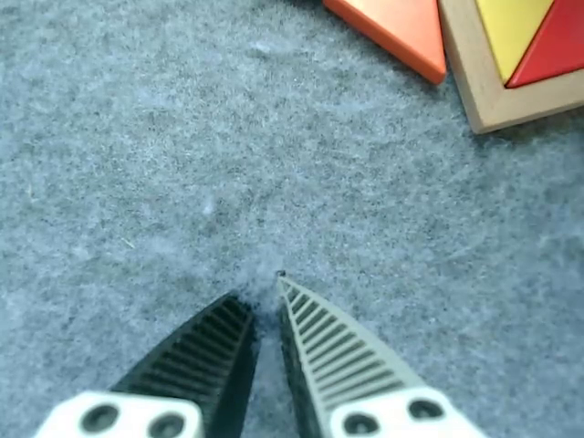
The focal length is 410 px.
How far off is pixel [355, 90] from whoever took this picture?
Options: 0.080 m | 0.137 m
0.137 m
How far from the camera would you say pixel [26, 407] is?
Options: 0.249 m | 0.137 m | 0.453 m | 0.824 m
0.137 m
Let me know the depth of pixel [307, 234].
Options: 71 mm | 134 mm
134 mm
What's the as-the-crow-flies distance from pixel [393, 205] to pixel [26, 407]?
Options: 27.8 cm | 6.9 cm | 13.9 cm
13.9 cm
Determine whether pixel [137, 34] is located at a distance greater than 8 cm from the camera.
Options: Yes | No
Yes
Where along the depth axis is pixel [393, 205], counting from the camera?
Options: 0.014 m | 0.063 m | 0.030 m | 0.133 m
0.133 m
